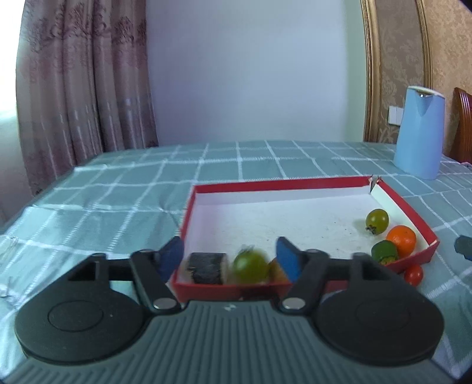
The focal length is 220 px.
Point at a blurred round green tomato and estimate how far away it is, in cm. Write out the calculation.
Position in the image: (250, 265)
Endpoints: (230, 266), (270, 264)
Size in pixels = sqrt((270 - 230)^2 + (266 - 264)^2) = 40 px
Physical size ≈ 3.7 cm
Distance from the camera = focal length * physical size / size in pixels = 220 * 3.7 / 40 = 20.4 cm
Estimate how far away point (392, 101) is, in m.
0.77
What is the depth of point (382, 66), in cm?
71.3
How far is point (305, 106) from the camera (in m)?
1.01
